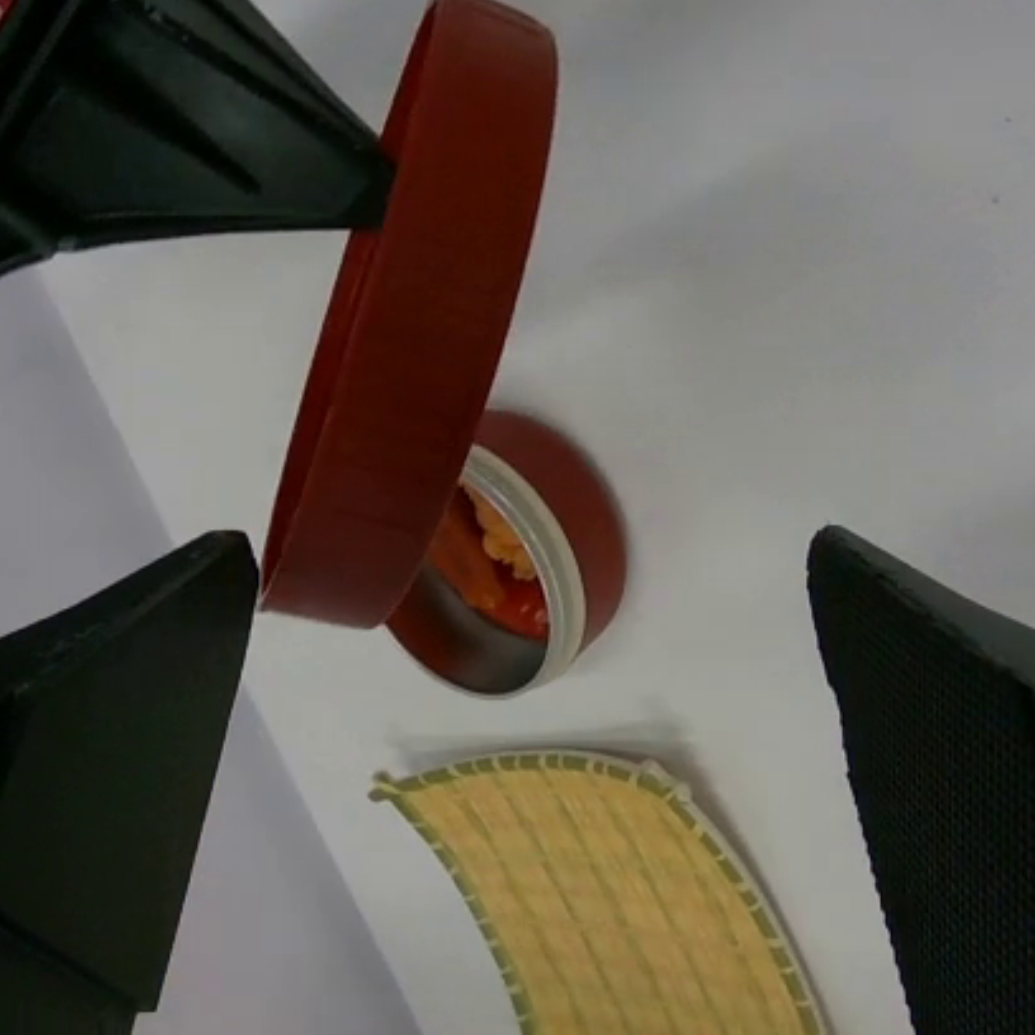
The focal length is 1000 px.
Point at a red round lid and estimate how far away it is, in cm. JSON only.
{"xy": [422, 300], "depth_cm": 15.2}
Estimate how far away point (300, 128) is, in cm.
21.4
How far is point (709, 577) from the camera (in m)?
0.386
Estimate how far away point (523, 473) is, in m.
0.379
